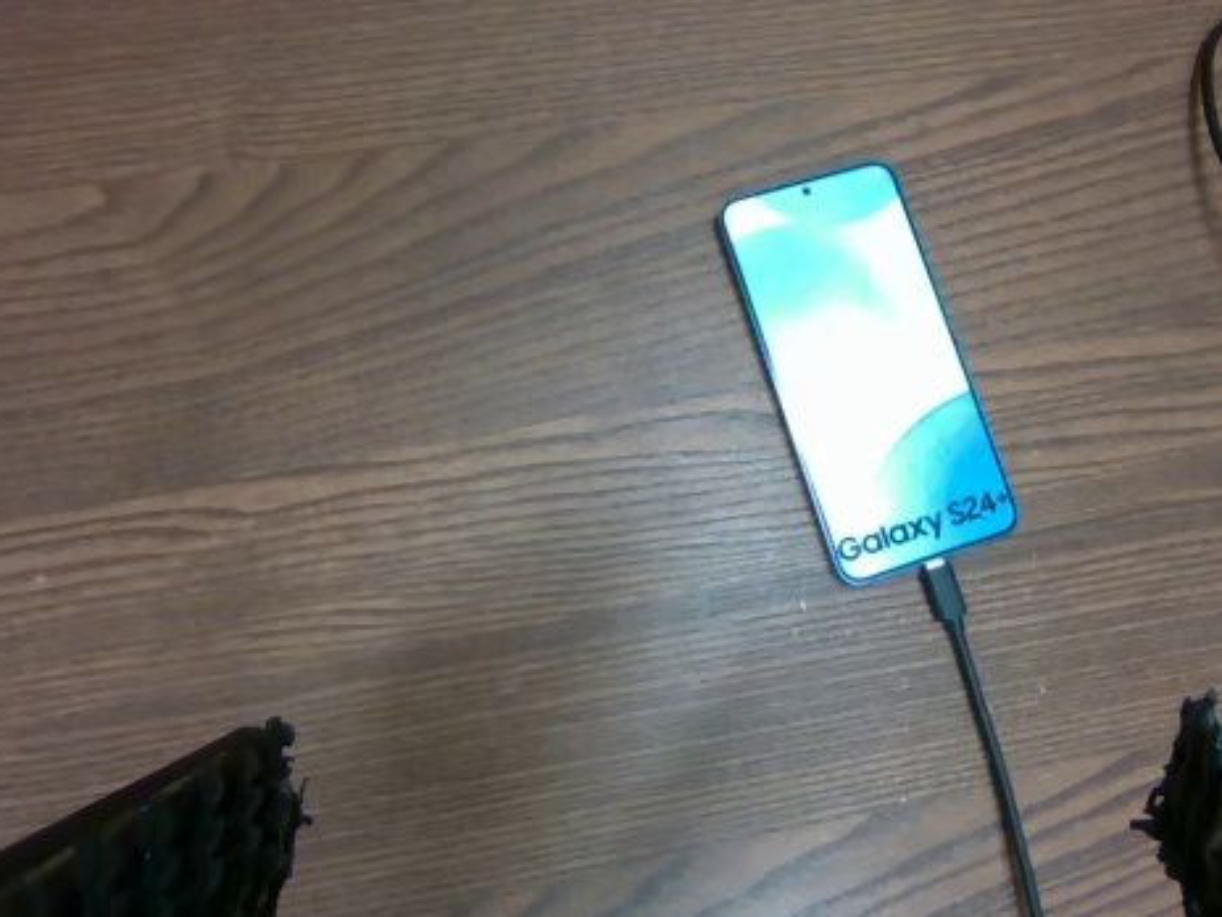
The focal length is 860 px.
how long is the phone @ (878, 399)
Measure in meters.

0.154

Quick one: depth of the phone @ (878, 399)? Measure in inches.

13.0

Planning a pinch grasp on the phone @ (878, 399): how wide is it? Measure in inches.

2.9

